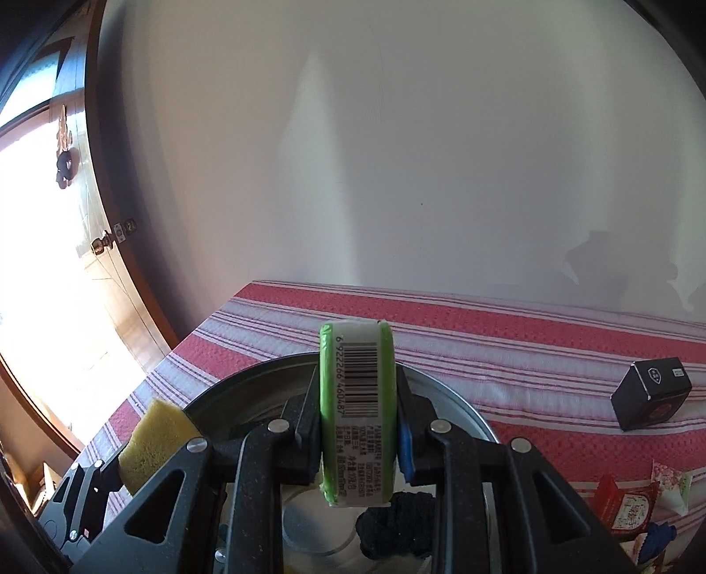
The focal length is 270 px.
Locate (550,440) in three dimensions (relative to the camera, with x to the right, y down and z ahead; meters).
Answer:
(0.179, 0.126, 0.176)

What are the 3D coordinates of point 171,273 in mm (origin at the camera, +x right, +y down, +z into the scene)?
(-604, -95, 751)

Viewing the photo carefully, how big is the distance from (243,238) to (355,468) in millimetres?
534

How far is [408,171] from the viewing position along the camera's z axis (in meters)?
0.326

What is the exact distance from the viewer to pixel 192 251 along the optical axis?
2.072 feet

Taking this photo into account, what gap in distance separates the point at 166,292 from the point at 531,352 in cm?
103.6

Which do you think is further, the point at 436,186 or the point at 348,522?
the point at 436,186

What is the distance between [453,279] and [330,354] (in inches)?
13.44

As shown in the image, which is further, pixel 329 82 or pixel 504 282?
pixel 504 282

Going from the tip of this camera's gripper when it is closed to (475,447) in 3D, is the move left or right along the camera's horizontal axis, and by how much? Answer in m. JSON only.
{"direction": "right", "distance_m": 0.034}

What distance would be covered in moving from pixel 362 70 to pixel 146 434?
1.408 feet

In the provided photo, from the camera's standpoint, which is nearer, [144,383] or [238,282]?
[144,383]

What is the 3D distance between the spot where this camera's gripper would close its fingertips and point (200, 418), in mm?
174

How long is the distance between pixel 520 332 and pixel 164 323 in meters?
0.959

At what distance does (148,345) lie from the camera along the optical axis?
87.6 cm

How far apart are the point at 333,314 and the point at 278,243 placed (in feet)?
0.612

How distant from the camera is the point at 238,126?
37.4 cm

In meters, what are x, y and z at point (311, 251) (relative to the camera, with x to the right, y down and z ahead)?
(-0.075, -0.090, 0.473)

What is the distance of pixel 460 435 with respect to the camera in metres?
0.072

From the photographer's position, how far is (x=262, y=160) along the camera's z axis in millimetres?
400

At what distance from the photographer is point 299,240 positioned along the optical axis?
470 mm

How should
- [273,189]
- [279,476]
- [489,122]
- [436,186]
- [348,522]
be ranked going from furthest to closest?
[273,189]
[436,186]
[489,122]
[348,522]
[279,476]

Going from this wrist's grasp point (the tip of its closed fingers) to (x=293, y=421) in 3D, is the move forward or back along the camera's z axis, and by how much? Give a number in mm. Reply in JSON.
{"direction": "back", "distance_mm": 48}

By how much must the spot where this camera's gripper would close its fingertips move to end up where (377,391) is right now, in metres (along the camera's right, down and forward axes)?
(0.007, -0.007, -0.041)

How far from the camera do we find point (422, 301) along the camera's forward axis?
40.3 centimetres

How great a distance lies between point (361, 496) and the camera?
3.09 inches

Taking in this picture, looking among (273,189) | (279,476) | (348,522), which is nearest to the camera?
(279,476)
